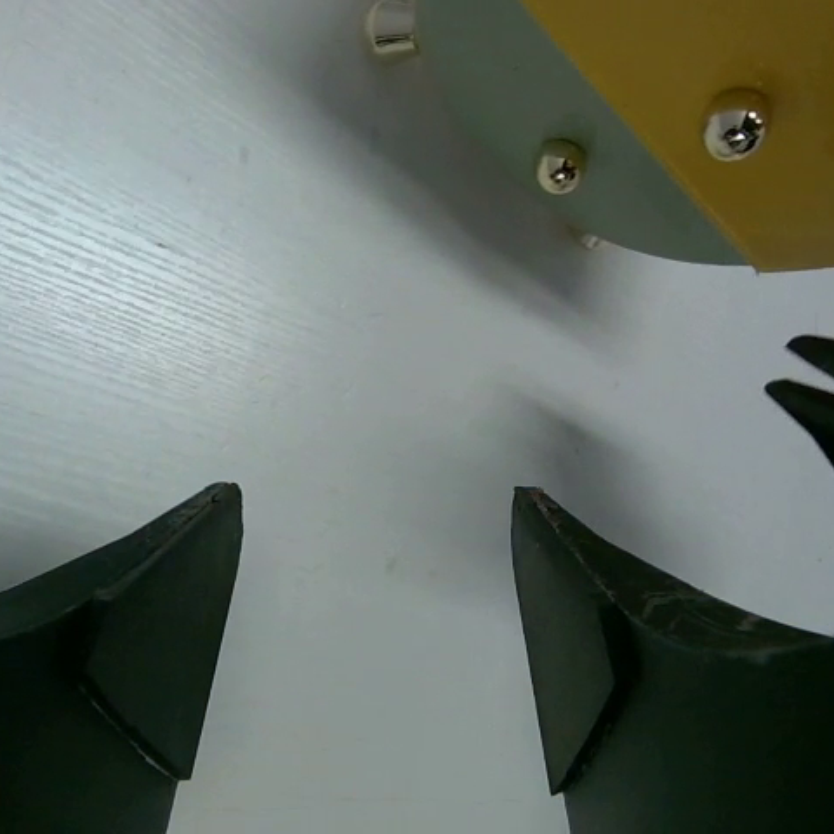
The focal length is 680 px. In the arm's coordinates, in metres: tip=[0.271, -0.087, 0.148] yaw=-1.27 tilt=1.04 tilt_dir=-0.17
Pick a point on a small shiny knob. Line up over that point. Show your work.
Small shiny knob: pixel (737, 113)
Spot straight below the gripper: (163, 464)
Error right in the image ≈ 0.144 m
Error up in the image ≈ 0.122 m
Image right, in the arm's axes = (cos(yaw), sin(yaw)) = (cos(-1.27), sin(-1.27)) = (0.296, -0.955)
Image up, in the arm's axes = (-sin(yaw), cos(yaw)) = (0.955, 0.296)
Move = error right × image right + error up × image up = 0.144 × (0.296, -0.955) + 0.122 × (0.955, 0.296) = (0.159, -0.101) m
Goal = tip + move = (0.271, -0.087) + (0.159, -0.101) = (0.430, -0.188) m
Length of the move = √(0.159² + (-0.101)²) = 0.188 m
Already lined up (within 0.02 m)? 0.188 ≥ 0.02, so no
